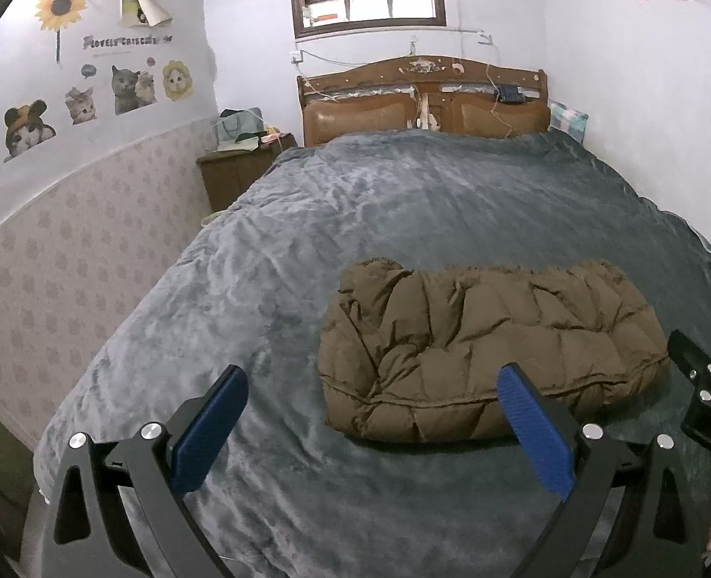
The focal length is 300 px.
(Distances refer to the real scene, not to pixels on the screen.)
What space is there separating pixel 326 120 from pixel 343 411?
2071mm

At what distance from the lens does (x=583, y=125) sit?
1.178 m

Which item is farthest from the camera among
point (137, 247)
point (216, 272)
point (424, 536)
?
point (137, 247)

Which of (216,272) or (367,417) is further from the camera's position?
(216,272)

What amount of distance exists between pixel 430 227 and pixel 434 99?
146.5cm

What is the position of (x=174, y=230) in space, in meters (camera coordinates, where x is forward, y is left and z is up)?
(1.819, 1.271, 0.398)

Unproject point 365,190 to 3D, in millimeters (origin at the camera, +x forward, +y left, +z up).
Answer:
(1199, -37, 404)

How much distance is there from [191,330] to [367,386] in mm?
451

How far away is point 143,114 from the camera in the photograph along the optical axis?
4.307 ft

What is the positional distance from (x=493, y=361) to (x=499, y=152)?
162.1 centimetres

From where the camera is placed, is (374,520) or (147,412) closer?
(374,520)

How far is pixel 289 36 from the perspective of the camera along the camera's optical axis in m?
1.658

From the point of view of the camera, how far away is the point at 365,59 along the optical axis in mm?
1730

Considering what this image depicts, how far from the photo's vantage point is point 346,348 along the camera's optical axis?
41.3 cm

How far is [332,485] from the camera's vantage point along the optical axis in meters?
0.347

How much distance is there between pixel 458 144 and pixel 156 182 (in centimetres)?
194.4

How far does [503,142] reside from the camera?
5.314 feet

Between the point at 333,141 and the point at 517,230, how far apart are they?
52.75 inches

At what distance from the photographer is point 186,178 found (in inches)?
72.93

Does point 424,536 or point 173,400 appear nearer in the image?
point 424,536

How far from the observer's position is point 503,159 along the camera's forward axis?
1.424 meters

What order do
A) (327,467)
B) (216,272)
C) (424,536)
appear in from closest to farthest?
(424,536) → (327,467) → (216,272)

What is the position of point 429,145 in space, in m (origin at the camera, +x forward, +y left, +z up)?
(1.622, -0.433, 0.853)
